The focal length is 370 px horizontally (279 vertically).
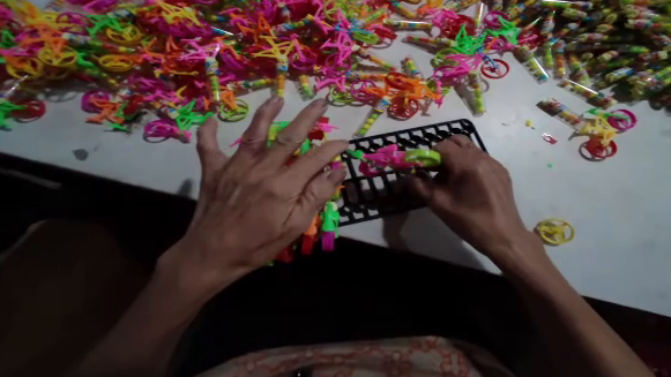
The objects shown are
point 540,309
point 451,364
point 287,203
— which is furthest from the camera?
point 451,364

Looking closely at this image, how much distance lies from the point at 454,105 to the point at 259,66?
226 mm

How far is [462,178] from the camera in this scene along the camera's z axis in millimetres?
263

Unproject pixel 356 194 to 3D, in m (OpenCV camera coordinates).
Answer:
(0.022, 0.005, 0.366)

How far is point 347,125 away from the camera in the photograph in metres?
0.380

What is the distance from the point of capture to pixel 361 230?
0.368 m

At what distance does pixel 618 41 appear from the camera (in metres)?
0.345

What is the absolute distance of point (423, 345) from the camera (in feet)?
1.253

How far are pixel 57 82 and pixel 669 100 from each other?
26.79 inches

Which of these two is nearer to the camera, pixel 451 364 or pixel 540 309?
pixel 540 309

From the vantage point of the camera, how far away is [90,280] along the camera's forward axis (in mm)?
541

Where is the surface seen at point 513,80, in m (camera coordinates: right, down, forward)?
(0.203, -0.159, 0.375)

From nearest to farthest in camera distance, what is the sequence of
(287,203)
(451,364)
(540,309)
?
(287,203) < (540,309) < (451,364)

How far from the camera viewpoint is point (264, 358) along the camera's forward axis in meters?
0.395

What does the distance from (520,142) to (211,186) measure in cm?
30.2

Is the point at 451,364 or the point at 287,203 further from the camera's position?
the point at 451,364

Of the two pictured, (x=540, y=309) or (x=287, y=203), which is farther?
(x=540, y=309)

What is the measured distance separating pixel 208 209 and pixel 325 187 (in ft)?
0.251

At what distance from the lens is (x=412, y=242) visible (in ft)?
1.174

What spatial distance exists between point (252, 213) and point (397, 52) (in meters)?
0.296

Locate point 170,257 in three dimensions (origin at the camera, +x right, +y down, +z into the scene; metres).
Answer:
(-0.099, 0.052, 0.255)

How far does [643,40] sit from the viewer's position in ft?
1.103

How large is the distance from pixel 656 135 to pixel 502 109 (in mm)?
171
